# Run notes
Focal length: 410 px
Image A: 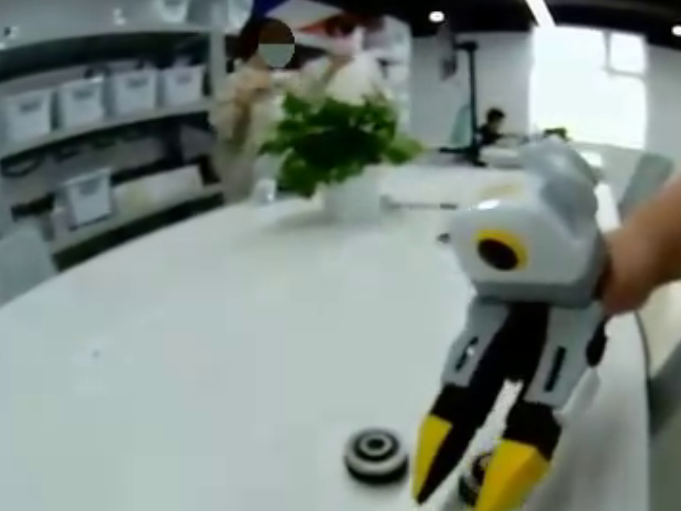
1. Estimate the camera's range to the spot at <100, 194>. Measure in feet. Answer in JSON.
{"answer_ft": 6.8}
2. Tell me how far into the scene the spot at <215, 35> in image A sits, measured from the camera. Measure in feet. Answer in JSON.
{"answer_ft": 7.4}
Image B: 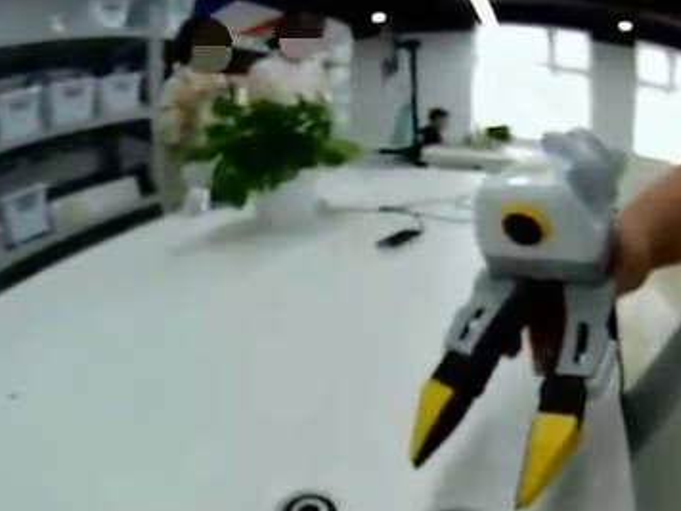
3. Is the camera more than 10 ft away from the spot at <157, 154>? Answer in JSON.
{"answer": false}
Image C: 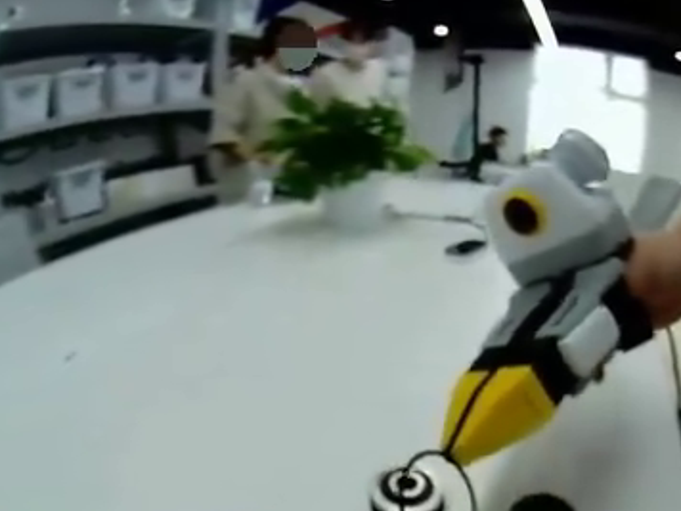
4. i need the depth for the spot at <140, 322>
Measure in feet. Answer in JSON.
{"answer_ft": 1.5}
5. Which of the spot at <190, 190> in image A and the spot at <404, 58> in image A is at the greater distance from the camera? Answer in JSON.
{"answer": "spot at <404, 58> in image A"}
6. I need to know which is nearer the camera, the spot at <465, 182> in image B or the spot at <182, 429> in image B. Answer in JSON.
{"answer": "spot at <182, 429> in image B"}
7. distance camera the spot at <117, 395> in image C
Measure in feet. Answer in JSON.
{"answer_ft": 1.0}
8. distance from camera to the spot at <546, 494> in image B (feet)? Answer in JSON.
{"answer_ft": 0.6}
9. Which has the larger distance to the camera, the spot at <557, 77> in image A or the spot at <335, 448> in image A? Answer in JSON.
{"answer": "spot at <557, 77> in image A"}
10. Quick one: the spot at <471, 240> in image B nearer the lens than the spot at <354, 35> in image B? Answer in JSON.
{"answer": true}
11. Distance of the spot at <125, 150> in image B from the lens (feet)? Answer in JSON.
{"answer_ft": 8.3}
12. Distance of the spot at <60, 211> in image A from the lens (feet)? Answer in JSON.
{"answer_ft": 6.0}
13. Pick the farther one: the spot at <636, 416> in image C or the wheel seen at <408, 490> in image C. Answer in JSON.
{"answer": "spot at <636, 416> in image C"}
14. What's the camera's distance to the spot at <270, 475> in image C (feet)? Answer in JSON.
{"answer_ft": 0.7}
